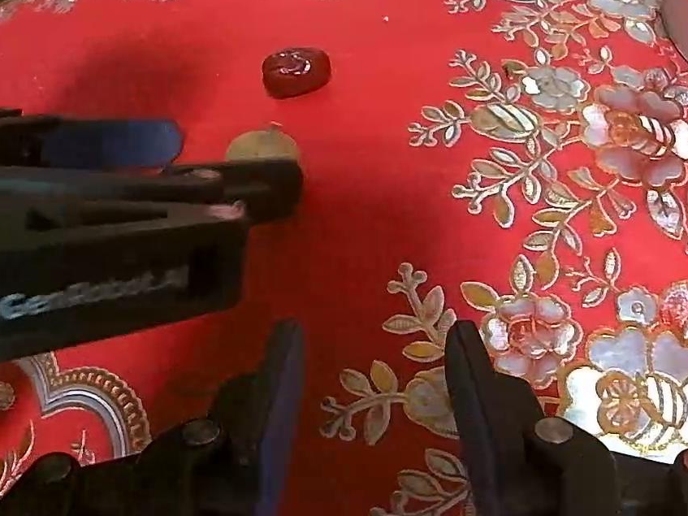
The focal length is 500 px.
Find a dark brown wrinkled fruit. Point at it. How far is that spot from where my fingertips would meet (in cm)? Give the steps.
Where the fingertips would meet: at (370, 346), depth: about 12.9 cm
Dark brown wrinkled fruit: at (301, 70), depth: about 18.9 cm
Ahead = object depth - fingertip depth = 18.9 - 12.9 = 6.0 cm
Right of the fingertips: about -2.6 cm
Down from the fingertips: about -9.0 cm
Straight-line distance = sqrt(ahead^2 + right^2 + down^2) = sqrt(6.0^2 + (-2.6)^2 + (-9.0)^2) = 11.1 cm
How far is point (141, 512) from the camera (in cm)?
5.6
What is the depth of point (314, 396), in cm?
13.3
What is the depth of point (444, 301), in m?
0.144
